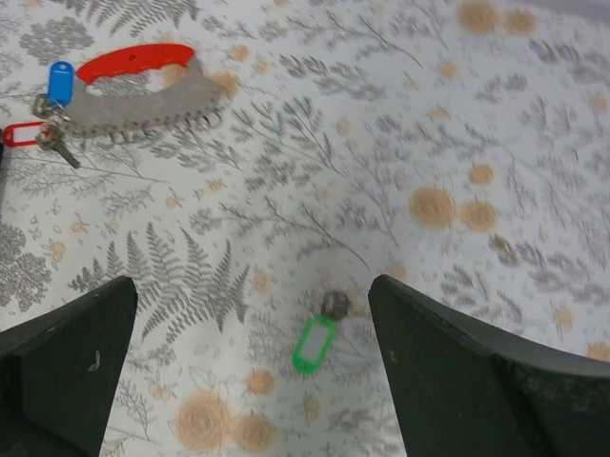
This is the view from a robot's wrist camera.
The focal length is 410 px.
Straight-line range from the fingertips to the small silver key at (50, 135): 12.9 inches.
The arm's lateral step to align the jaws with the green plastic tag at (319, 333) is 2.2 inches right.
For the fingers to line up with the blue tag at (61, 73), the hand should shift 7.4 inches left.
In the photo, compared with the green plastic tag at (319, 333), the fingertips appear higher.
